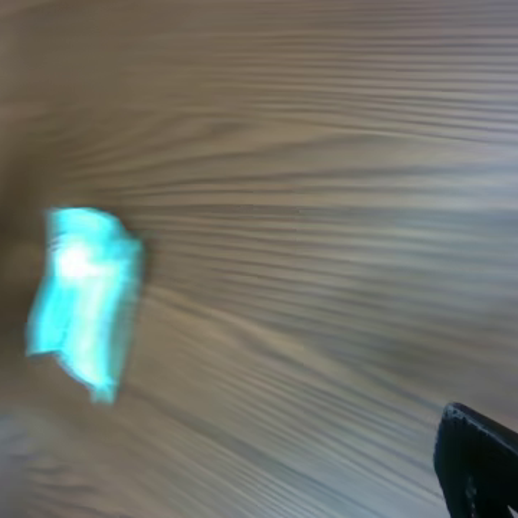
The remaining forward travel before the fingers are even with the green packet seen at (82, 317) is 203 millimeters.
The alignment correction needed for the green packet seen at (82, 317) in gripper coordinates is 87 millimeters to the left and 100 millimeters down.
